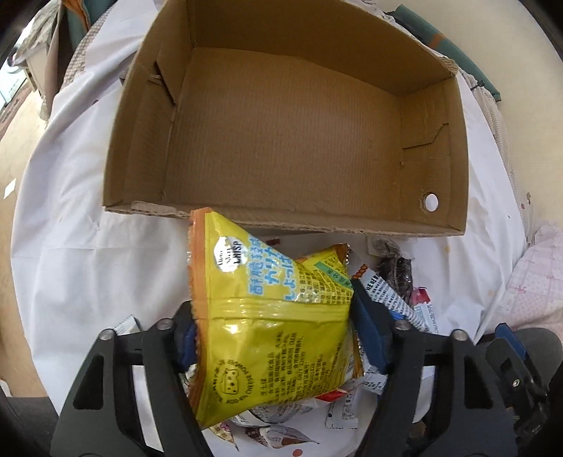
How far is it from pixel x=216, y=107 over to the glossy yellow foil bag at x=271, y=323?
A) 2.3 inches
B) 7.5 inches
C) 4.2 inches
B
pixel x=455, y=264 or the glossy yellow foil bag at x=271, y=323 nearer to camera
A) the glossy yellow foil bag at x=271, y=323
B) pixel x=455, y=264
A
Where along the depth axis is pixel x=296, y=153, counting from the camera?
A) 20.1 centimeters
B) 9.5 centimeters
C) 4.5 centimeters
A
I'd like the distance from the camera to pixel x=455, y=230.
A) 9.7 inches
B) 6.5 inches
B
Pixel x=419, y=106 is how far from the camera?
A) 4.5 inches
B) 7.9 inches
B
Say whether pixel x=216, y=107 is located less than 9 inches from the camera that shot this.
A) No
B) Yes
B
